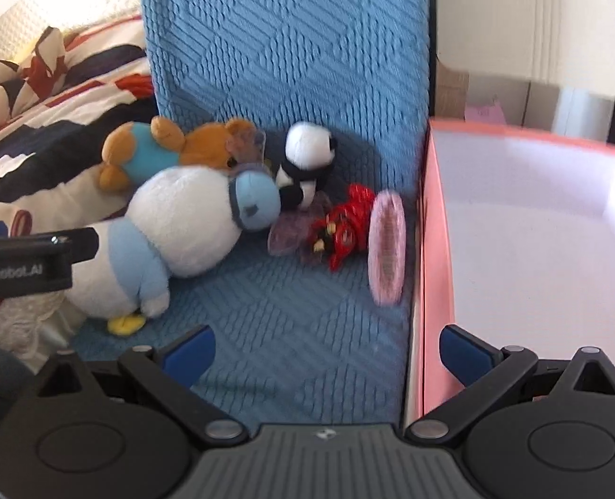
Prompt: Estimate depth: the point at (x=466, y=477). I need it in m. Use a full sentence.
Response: The photo places the point at (x=466, y=477) at a depth of 0.043 m.

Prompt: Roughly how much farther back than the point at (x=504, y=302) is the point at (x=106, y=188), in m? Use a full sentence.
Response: The distance from the camera to the point at (x=106, y=188) exceeds that to the point at (x=504, y=302) by 0.073 m.

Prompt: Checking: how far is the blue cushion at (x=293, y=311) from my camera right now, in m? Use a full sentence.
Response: The range from the camera to the blue cushion at (x=293, y=311) is 0.346 m.

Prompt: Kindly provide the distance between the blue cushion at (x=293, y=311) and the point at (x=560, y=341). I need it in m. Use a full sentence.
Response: The Euclidean distance from the blue cushion at (x=293, y=311) to the point at (x=560, y=341) measures 0.272 m.

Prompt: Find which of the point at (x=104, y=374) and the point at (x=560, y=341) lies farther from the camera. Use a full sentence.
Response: Seen from the camera, of the point at (x=104, y=374) and the point at (x=560, y=341) the further one is the point at (x=560, y=341).

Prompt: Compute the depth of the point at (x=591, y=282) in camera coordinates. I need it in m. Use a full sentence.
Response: The camera sees the point at (x=591, y=282) at a depth of 0.303 m.

